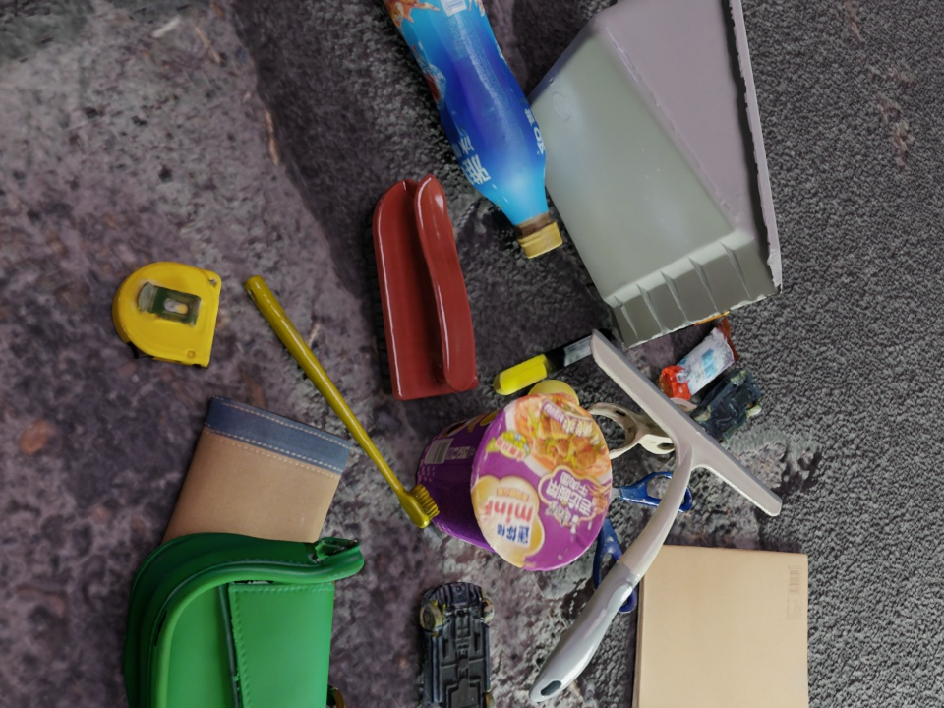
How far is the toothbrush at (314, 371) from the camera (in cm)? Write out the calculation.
Opposite edges: (252, 277), (430, 521)
Actual span across the line of sight ≈ 19.1 cm
Span in pixels = √((430 - 252)² + (521 - 277)²) = 302 px
Focal length ≈ 900 px
Depth = focal length · actual span / span in pixels = 900 · 19.1 / 302 = 56.9 cm
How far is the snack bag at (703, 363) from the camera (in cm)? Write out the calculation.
Opposite edges: (662, 390), (730, 328)
Actual span across the line of sight ≈ 7.9 cm
Span in pixels = √((730 - 662)² + (390 - 328)²) = 92 px
Depth = focal length · actual span / span in pixels = 900 · 7.9 / 92 = 77.3 cm
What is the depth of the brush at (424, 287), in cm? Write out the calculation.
Opposite edges: (408, 179), (435, 397)
Actual span across the line of sight ≈ 14.5 cm
Span in pixels = √((435 - 408)² + (397 - 179)²) = 220 px
Depth = focal length · actual span / span in pixels = 900 · 14.5 / 220 = 59.3 cm
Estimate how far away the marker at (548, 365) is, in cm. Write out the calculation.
Opposite edges: (493, 389), (590, 344)
Actual span across the line of sight ≈ 8.3 cm
Span in pixels = √((590 - 493)² + (389 - 344)²) = 107 px
Depth = focal length · actual span / span in pixels = 900 · 8.3 / 107 = 69.8 cm
